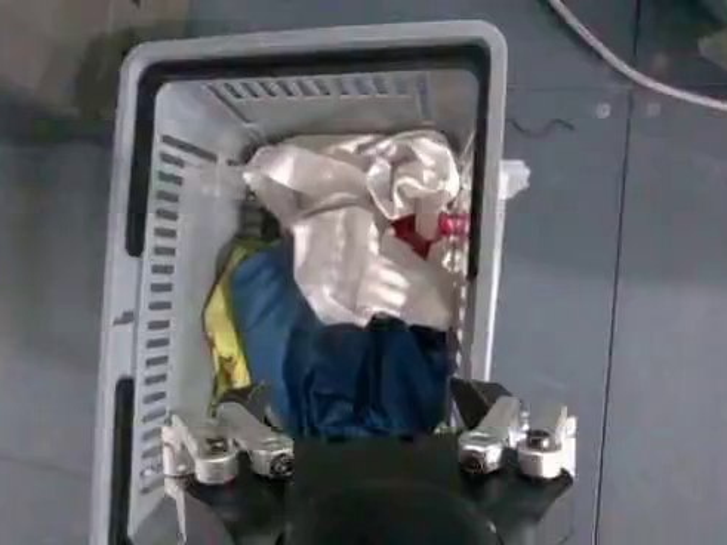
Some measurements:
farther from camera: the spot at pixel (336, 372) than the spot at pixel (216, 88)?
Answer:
yes
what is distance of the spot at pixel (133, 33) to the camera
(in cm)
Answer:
I'd say 53.4 cm.
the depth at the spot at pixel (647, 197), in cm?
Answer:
It's roughly 52.1 cm from the lens.
